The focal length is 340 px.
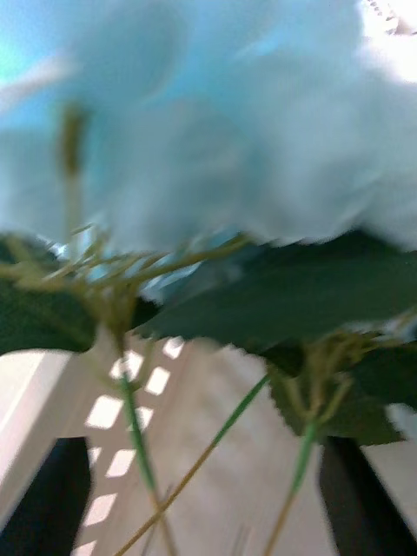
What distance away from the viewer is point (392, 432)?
188 mm

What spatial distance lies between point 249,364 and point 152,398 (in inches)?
2.71

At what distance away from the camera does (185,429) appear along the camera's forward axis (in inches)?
8.74

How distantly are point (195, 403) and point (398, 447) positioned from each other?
123 millimetres

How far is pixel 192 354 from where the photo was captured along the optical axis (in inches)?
9.55

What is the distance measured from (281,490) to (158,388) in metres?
0.10

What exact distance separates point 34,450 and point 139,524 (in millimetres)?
97

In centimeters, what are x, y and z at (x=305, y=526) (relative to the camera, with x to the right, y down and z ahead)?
(5.5, 13.8, 18.8)

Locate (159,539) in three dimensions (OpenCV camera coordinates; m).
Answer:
(-0.028, 0.154, 0.198)

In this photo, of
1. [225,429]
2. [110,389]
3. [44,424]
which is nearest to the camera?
[44,424]

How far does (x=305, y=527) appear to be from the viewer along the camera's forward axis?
18.7cm

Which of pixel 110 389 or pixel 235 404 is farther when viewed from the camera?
pixel 235 404

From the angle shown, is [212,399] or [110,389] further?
[212,399]

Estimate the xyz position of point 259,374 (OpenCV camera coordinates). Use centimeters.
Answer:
(3.5, 6.5, 22.9)

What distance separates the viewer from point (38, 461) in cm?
15.3

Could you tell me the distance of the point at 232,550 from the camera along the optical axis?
0.19 m

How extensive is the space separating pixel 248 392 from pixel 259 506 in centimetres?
6.5

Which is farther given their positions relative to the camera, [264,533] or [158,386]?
[158,386]

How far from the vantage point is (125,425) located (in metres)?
0.20

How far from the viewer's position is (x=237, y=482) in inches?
8.03

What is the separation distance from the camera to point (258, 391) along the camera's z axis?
0.23 metres

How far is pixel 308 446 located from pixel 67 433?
0.438 ft

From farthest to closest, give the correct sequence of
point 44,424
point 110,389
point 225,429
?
point 225,429
point 110,389
point 44,424
